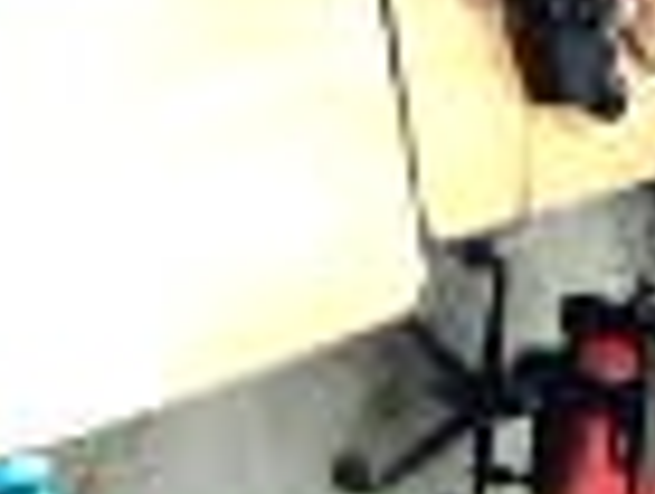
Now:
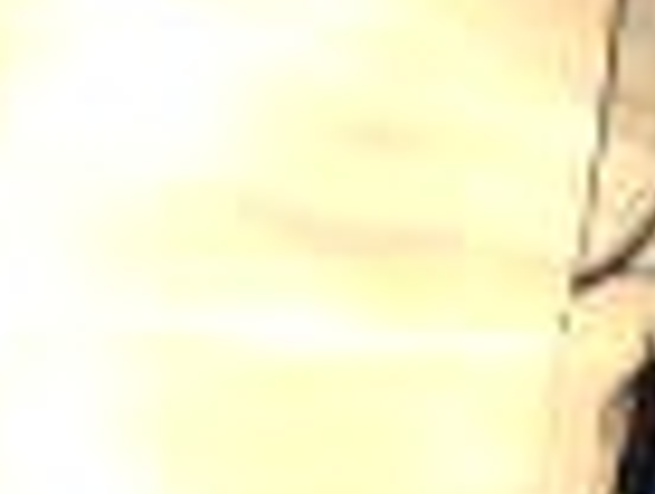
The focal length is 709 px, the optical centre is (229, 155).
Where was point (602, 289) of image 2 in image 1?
out of view
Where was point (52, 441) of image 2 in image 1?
out of view
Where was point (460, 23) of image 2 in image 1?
out of view
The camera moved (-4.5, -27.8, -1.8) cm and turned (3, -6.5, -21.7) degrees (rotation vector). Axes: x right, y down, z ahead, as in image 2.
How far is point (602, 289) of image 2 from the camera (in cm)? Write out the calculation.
Same point in image 1: out of view, so can't triangulate
Estimated depth ≈ 61.4 cm
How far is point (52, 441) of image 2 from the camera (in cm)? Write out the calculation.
Same point in image 1: out of view, so can't triangulate
Estimated depth ≈ 34.8 cm
